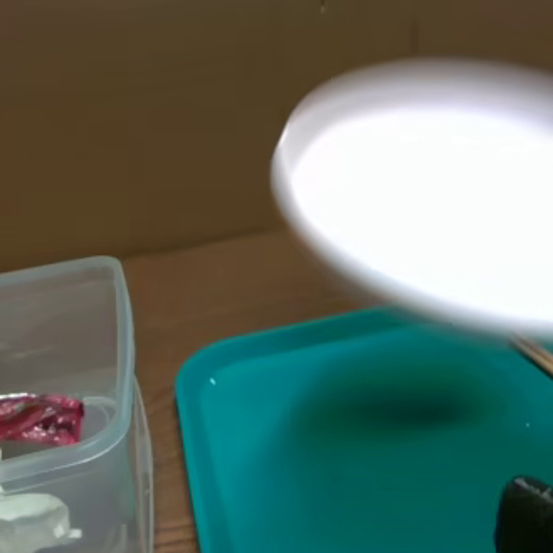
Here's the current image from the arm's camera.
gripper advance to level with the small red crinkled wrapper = 19.4 centimetres
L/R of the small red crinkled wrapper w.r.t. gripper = left
